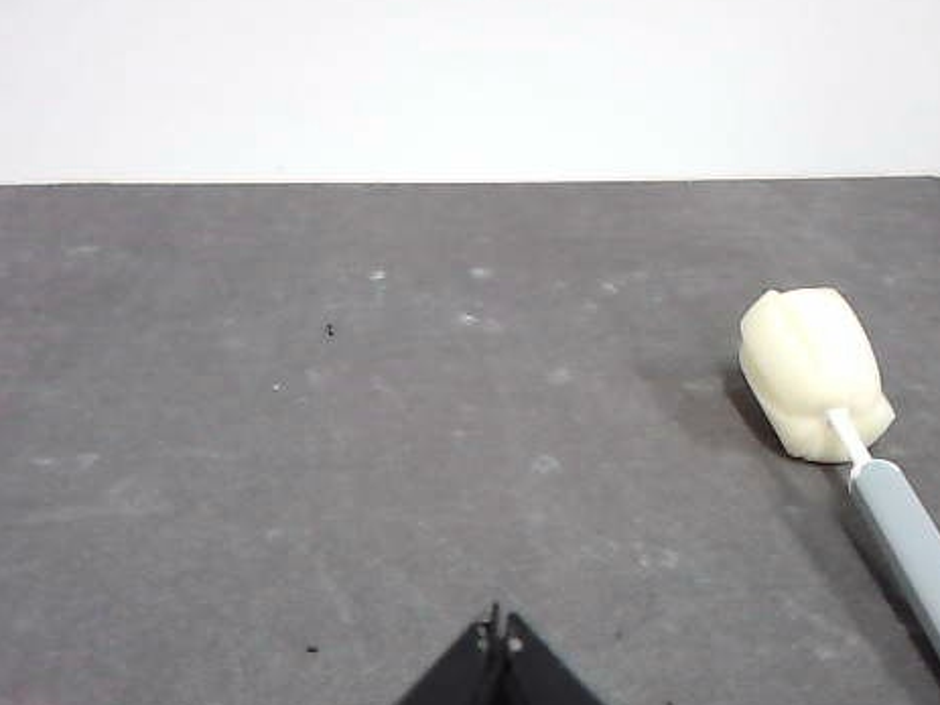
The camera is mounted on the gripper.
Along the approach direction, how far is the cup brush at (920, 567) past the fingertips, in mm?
It's 164 mm.
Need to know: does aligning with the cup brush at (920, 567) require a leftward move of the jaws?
no
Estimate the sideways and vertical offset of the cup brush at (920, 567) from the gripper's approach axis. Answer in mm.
You'd move 142 mm right and 72 mm down.
